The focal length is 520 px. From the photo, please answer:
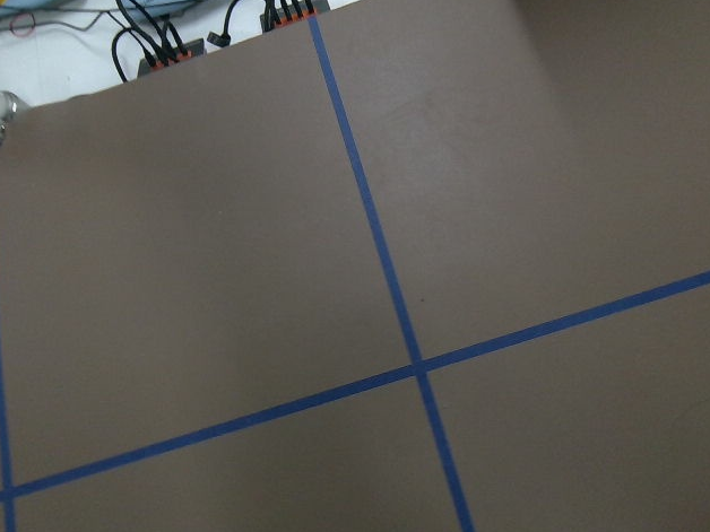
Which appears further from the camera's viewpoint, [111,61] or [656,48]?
[111,61]

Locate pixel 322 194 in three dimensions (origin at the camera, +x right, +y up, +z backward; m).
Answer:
(-0.032, 0.071, -0.517)

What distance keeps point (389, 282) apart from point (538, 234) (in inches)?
5.64

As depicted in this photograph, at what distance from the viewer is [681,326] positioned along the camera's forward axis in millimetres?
441

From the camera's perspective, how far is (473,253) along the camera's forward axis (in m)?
0.48

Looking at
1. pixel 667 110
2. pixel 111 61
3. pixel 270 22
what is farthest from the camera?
pixel 111 61

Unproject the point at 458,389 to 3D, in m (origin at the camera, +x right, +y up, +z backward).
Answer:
(0.089, -0.106, -0.451)

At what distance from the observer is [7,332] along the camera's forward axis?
523 millimetres

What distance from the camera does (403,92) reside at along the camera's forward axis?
536mm

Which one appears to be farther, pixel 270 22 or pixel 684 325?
pixel 270 22

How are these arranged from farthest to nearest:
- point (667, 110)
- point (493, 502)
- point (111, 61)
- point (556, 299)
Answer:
point (111, 61)
point (667, 110)
point (556, 299)
point (493, 502)

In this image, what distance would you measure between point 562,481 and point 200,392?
1.048ft

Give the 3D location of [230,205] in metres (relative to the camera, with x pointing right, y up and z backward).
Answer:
(-0.126, 0.062, -0.528)

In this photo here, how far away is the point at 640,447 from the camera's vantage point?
420 mm

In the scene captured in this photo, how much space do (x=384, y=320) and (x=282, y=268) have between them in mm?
111

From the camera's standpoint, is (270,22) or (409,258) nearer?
(409,258)

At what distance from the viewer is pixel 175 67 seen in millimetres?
583

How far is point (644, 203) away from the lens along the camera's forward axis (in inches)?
18.60

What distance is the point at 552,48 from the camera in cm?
52.7

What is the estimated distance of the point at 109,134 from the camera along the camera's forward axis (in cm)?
57.1

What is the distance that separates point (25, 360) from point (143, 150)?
0.24 m

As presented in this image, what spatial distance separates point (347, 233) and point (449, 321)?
127mm

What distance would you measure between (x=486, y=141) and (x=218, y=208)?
0.27 m
